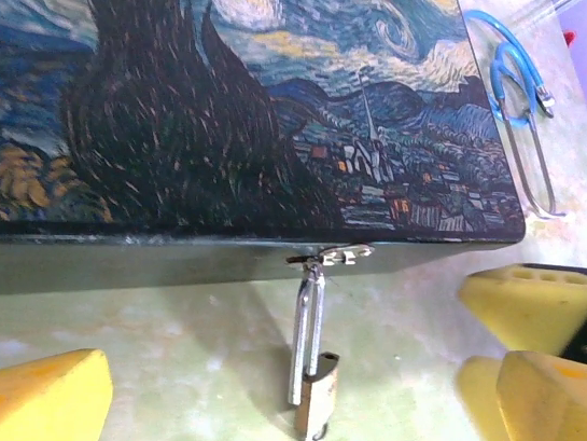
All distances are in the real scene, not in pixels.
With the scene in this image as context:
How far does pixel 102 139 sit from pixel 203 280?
0.322 ft

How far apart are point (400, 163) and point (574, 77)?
2.110 ft

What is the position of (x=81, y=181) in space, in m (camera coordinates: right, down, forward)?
(-0.048, -0.009, 0.096)

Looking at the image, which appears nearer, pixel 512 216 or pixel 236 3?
pixel 236 3

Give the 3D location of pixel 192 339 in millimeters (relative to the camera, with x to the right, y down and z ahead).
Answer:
(-44, 52, 187)

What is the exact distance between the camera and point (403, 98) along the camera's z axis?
0.183m

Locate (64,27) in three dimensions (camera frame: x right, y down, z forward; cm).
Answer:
(-5.7, -4.8, 10.4)

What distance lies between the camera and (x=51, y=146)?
0.094m

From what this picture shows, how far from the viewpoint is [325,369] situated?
19.2 centimetres

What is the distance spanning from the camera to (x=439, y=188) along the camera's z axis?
18.0cm

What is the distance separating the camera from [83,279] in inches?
5.66

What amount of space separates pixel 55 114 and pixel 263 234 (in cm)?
5.9

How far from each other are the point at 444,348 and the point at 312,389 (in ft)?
0.445

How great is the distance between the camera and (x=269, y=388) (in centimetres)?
20.1

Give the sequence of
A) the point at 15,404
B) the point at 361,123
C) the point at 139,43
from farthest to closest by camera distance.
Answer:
the point at 361,123 → the point at 139,43 → the point at 15,404

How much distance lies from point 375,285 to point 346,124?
0.133 metres

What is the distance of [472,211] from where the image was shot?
18.9 cm

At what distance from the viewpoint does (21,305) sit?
155 mm

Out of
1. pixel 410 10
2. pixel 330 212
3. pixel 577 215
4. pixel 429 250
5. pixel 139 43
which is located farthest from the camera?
pixel 577 215

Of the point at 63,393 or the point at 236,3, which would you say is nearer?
the point at 63,393

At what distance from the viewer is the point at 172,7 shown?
125 mm

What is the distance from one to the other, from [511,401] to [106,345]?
143mm

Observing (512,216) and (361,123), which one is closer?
(361,123)
